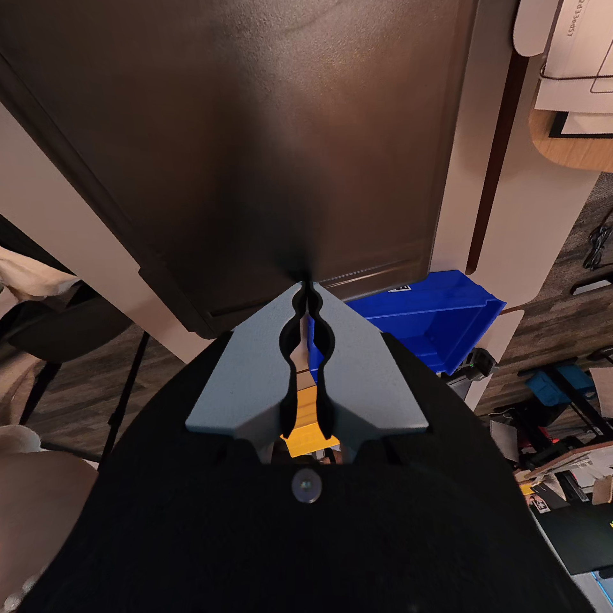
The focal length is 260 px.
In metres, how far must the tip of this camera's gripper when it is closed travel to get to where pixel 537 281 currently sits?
0.608

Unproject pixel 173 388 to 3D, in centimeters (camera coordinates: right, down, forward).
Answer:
(-3.8, 2.3, 7.3)

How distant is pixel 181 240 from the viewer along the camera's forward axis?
0.123 meters

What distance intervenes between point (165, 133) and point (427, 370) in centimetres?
12.2

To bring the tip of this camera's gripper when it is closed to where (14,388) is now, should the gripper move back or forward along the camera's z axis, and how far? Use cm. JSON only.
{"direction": "forward", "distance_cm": 37.0}

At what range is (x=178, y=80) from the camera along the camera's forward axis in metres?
0.085

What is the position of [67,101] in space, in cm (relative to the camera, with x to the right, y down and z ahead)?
(-7.8, -6.7, 8.4)

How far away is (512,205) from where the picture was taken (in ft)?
1.282

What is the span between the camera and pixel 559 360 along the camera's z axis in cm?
262.4

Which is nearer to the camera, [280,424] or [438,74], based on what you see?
[280,424]

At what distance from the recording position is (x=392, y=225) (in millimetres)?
137

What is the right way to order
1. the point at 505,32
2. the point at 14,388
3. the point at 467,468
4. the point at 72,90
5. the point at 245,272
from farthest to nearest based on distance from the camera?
the point at 14,388
the point at 505,32
the point at 245,272
the point at 72,90
the point at 467,468

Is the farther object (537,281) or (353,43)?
(537,281)

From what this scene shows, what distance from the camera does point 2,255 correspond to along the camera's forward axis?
0.370m

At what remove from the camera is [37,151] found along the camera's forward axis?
258 mm

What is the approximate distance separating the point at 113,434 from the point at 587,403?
3.522m

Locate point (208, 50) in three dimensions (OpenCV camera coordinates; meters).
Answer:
(-0.031, -0.081, 0.081)

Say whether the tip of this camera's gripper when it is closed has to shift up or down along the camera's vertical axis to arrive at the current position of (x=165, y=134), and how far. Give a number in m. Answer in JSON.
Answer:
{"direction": "up", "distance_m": 0.049}

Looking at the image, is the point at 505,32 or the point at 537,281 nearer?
the point at 505,32

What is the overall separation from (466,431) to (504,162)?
0.422 meters

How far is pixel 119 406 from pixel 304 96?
127.2 centimetres

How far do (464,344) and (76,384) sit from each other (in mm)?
2249

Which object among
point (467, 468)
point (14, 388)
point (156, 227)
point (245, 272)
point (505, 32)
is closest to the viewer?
point (467, 468)

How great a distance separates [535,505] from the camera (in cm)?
441.6

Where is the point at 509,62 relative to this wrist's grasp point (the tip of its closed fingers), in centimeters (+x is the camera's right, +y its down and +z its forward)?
(21.2, -24.1, 11.6)

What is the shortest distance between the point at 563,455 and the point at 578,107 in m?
3.176

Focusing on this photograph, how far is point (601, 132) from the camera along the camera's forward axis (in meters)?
0.200
